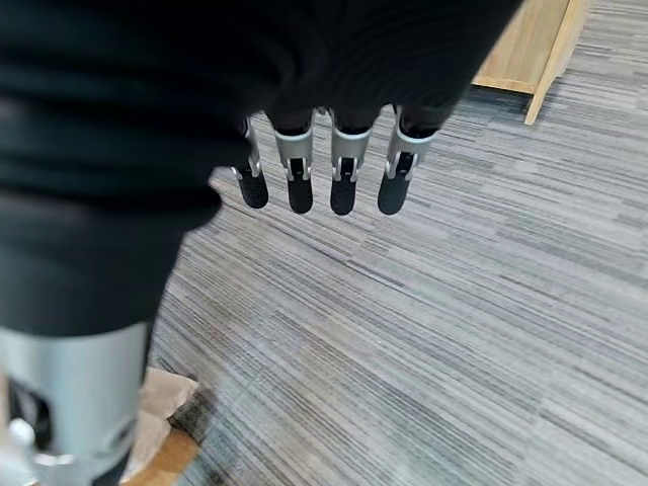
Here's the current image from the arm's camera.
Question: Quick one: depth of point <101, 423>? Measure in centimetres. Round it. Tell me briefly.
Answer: 7cm, roughly.

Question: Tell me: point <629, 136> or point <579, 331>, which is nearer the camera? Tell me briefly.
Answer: That's point <579, 331>.

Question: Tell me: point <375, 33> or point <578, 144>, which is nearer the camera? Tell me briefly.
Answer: point <375, 33>

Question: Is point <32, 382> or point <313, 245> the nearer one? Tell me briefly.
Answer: Should be point <32, 382>.

